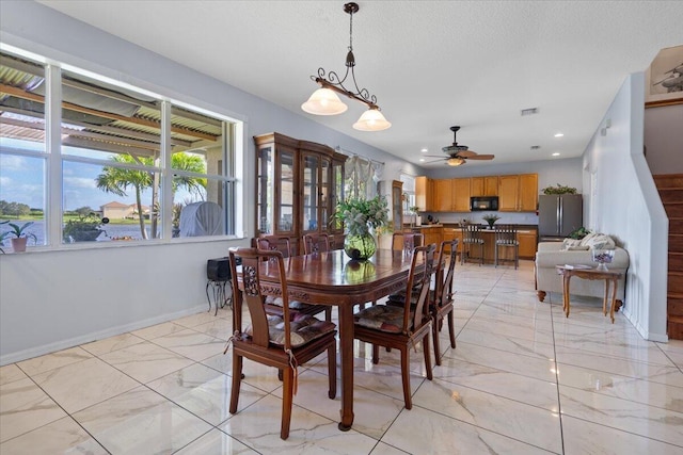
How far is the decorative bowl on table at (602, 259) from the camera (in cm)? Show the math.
Endpoints: (592, 253), (614, 253)
Physical span ≈ 25.2 cm
Span in the image = 614 - 592 = 22 px
Focal length ≈ 320 px
Depth = focal length × physical span / span in the image = 320 × 25.2 / 22 = 366.5 cm
